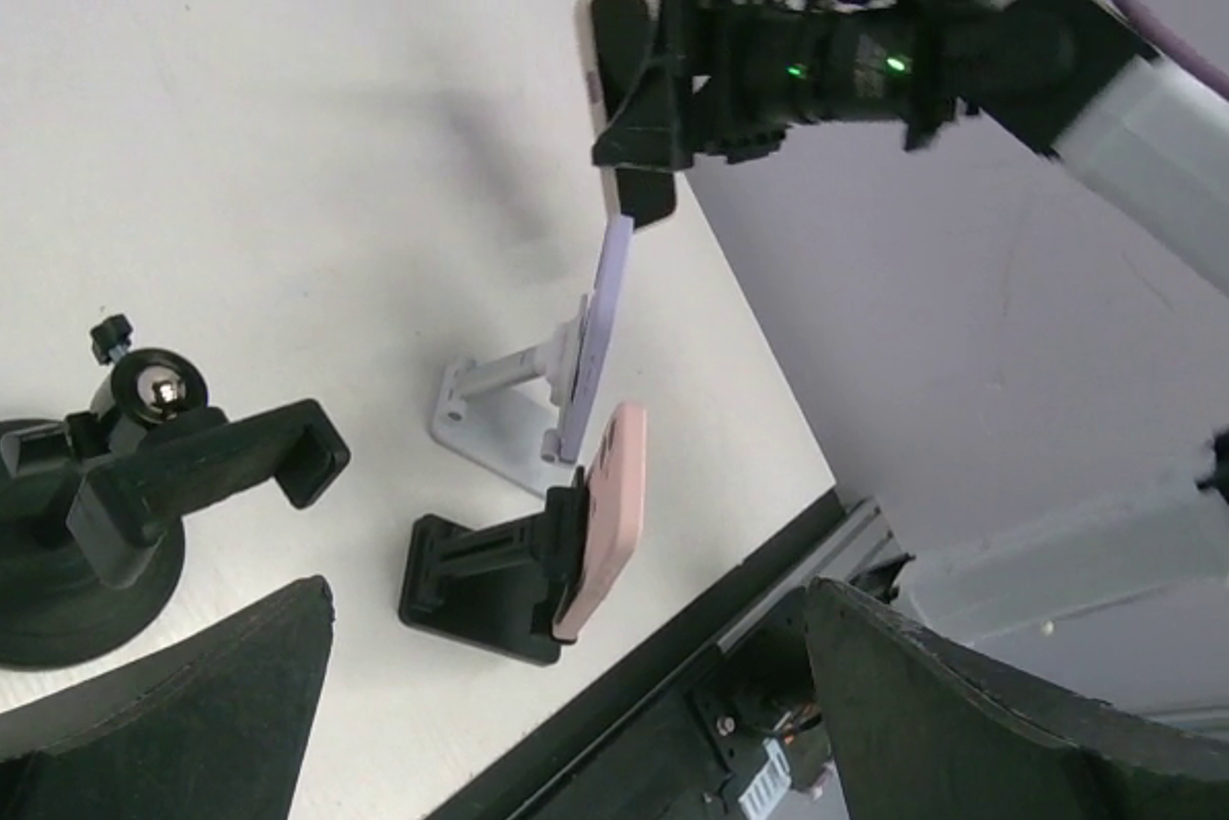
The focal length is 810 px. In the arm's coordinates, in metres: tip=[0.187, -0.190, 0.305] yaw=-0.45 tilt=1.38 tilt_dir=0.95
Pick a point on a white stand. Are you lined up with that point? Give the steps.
White stand: pixel (500, 407)
Going straight down, the gripper lands at: (135, 749)
Offset right in the image: about 0.180 m
Offset up in the image: about 0.241 m
Image right, in the arm's axes = (cos(yaw), sin(yaw)) = (cos(-0.45), sin(-0.45)) = (0.900, -0.435)
Image up, in the arm's axes = (-sin(yaw), cos(yaw)) = (0.435, 0.900)
Move = offset right * image right + offset up * image up = 0.180 * (0.900, -0.435) + 0.241 * (0.435, 0.900) = (0.267, 0.139) m
New position = tip + move = (0.187, -0.190) + (0.267, 0.139) = (0.454, -0.051) m
Length of the move = sqrt(0.267^2 + 0.139^2) = 0.301 m
Lined up (within 0.02 m)? 0.301 >= 0.02, so no
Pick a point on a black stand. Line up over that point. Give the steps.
Black stand: pixel (479, 592)
Going straight down, the gripper lands at: (135, 749)
Offset right in the image: about 0.167 m
Offset up in the image: about 0.104 m
Image right, in the arm's axes = (cos(yaw), sin(yaw)) = (cos(-0.45), sin(-0.45)) = (0.900, -0.435)
Image up, in the arm's axes = (-sin(yaw), cos(yaw)) = (0.435, 0.900)
Move = offset right * image right + offset up * image up = 0.167 * (0.900, -0.435) + 0.104 * (0.435, 0.900) = (0.196, 0.021) m
New position = tip + move = (0.187, -0.190) + (0.196, 0.021) = (0.383, -0.169) m
Length of the move = sqrt(0.196^2 + 0.021^2) = 0.197 m
Lined up before the move (within 0.02 m)? 0.197 >= 0.02, so no
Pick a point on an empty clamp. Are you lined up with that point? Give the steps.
Empty clamp: pixel (202, 473)
Going straight down, the gripper lands at: (135, 749)
Offset right in the image: about -0.041 m (measured in the arm's xy plane; from this camera angle, the point appears right of the landing spot)
Offset up in the image: about 0.052 m
Image right, in the arm's axes = (cos(yaw), sin(yaw)) = (cos(-0.45), sin(-0.45)) = (0.900, -0.435)
Image up, in the arm's axes = (-sin(yaw), cos(yaw)) = (0.435, 0.900)
Move = offset right * image right + offset up * image up = -0.041 * (0.900, -0.435) + 0.052 * (0.435, 0.900) = (-0.014, 0.065) m
New position = tip + move = (0.187, -0.190) + (-0.014, 0.065) = (0.173, -0.125) m
Length of the move = sqrt((-0.014)^2 + 0.065^2) = 0.066 m
Lined up (within 0.02 m)? 0.066 >= 0.02, so no
